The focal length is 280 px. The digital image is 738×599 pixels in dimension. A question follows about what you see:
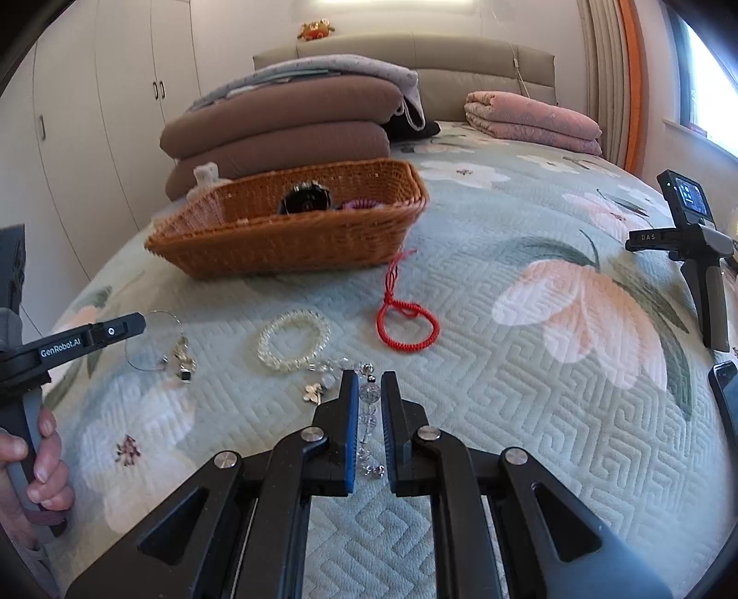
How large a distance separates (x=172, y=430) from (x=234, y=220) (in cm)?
31.0

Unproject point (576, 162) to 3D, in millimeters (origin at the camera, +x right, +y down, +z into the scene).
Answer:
(745, -515, 705)

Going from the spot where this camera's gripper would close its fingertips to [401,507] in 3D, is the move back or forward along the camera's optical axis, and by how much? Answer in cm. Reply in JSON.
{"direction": "back", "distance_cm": 2.2}

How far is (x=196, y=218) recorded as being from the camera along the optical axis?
30.6 centimetres

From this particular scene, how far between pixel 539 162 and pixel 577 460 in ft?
2.639

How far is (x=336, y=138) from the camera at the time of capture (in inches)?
22.00

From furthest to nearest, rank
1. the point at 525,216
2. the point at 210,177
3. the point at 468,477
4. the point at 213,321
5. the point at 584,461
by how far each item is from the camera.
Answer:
1. the point at 210,177
2. the point at 525,216
3. the point at 213,321
4. the point at 584,461
5. the point at 468,477

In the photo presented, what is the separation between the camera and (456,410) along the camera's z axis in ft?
0.472

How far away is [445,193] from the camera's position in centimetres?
39.3

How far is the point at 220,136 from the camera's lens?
532mm

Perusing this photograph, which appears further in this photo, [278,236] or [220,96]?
[220,96]

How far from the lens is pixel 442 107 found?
1.284m

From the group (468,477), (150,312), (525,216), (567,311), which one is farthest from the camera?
(525,216)

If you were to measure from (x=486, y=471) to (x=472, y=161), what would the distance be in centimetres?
67.1

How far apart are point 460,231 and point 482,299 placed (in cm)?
11.8

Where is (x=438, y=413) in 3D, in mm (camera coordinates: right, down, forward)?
(39, 58, 144)

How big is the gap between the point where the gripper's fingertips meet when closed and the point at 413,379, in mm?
43

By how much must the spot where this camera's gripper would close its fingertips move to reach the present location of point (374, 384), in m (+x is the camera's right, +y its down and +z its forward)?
(0.003, 0.009, 0.033)

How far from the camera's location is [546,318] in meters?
0.187

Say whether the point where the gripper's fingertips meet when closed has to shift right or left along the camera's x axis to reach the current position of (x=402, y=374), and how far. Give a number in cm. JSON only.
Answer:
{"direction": "right", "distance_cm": 2.0}

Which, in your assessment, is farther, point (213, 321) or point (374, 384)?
point (213, 321)

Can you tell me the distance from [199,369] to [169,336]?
2.60 inches

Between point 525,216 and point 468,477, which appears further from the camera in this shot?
point 525,216

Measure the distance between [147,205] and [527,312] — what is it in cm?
168.1

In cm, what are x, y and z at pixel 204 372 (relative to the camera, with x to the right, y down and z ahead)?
(-11.9, 4.8, 17.9)

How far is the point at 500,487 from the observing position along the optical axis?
60 millimetres

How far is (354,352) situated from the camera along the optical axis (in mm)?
184
